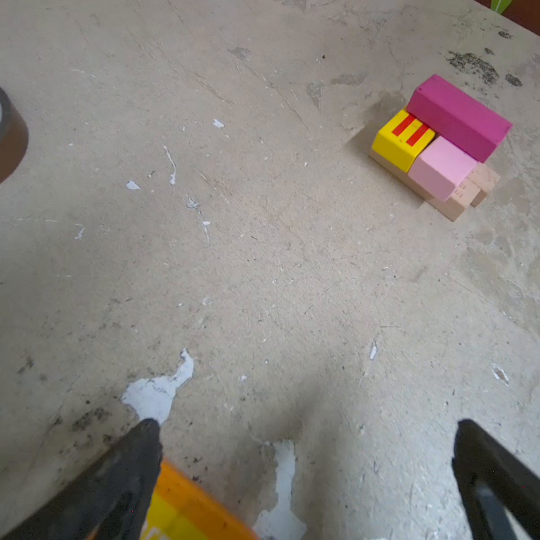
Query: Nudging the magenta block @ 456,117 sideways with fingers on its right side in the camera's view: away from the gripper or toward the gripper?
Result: Toward the gripper.
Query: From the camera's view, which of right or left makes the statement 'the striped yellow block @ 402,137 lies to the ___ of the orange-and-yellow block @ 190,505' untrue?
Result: Left.
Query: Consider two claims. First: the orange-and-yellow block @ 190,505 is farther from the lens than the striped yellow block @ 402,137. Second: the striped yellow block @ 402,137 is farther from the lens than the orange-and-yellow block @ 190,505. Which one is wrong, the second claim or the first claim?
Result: The first claim.
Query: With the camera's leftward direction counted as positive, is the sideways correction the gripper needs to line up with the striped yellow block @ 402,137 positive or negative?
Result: Negative.
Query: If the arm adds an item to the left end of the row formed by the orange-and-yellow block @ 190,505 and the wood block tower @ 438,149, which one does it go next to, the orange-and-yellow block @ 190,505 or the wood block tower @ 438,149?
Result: The orange-and-yellow block.
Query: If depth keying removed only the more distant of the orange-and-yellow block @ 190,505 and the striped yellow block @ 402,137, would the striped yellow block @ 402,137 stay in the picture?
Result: No.
